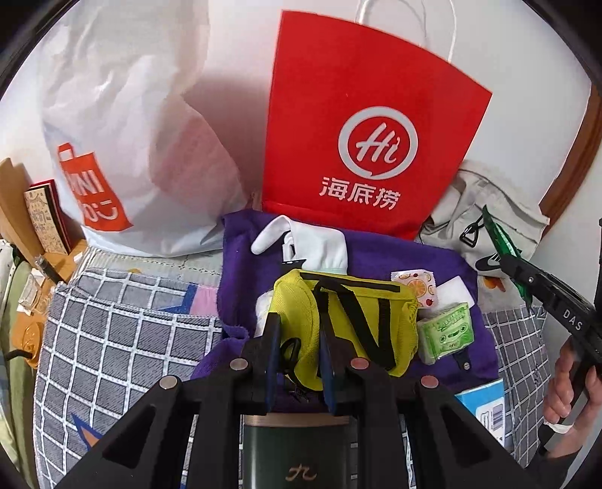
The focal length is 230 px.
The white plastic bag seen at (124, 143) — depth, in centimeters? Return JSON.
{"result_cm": 11.3}
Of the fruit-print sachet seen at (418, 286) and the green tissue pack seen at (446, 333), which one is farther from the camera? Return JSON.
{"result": "fruit-print sachet"}
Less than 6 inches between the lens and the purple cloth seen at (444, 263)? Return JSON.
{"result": false}
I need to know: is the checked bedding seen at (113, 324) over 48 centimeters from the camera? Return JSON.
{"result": false}
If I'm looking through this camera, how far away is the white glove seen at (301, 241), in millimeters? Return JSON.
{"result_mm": 229}
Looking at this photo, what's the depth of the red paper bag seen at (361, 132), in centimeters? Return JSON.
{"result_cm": 19.4}
